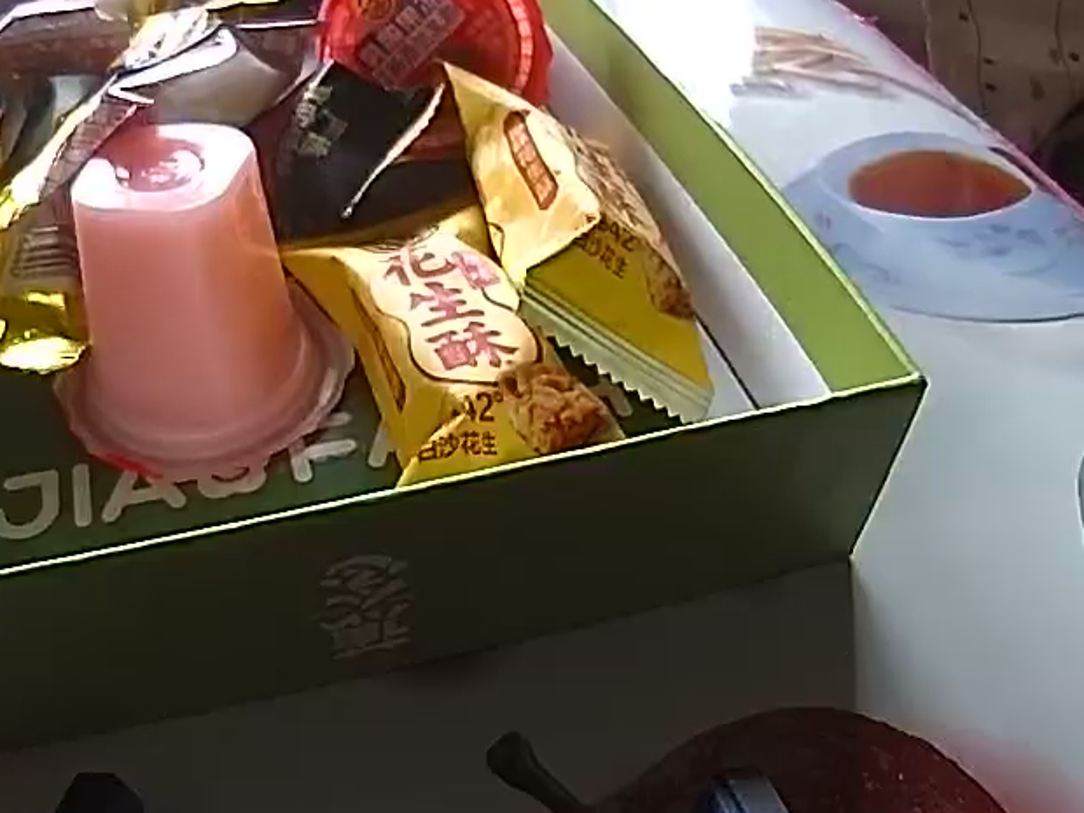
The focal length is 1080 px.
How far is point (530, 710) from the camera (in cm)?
13.6
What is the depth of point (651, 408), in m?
0.16
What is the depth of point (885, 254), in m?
0.20
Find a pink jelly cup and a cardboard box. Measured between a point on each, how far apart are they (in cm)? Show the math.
Pink jelly cup: at (205, 362), depth: about 15.4 cm
Cardboard box: at (263, 598), depth: about 11.9 cm
Offset in the image plane: about 3.4 cm
Depth offset = 15.4 - 11.9 = 3.5 cm
Straight-line distance = sqrt(offset in the image plane^2 + depth offset^2) = sqrt(3.4^2 + 3.5^2) = 4.9 cm
